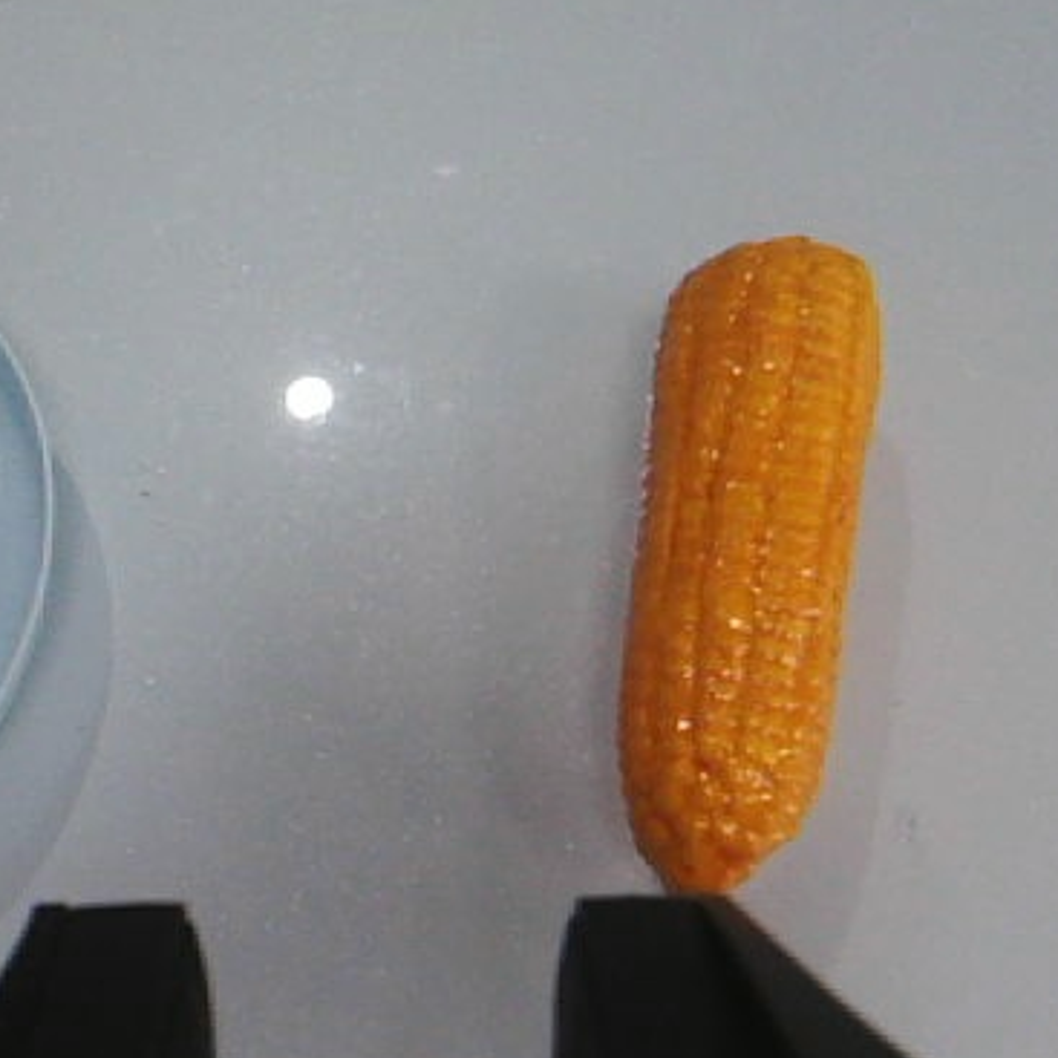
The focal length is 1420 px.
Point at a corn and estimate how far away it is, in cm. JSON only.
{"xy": [765, 396], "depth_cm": 27.0}
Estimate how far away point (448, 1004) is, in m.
0.28
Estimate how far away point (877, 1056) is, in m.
0.09
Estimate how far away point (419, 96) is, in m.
0.37
